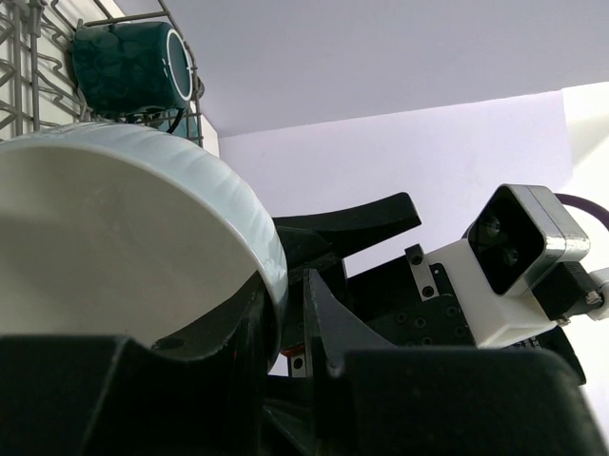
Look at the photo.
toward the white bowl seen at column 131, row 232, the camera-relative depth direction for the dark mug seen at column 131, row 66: closer
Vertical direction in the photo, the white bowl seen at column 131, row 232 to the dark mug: up.
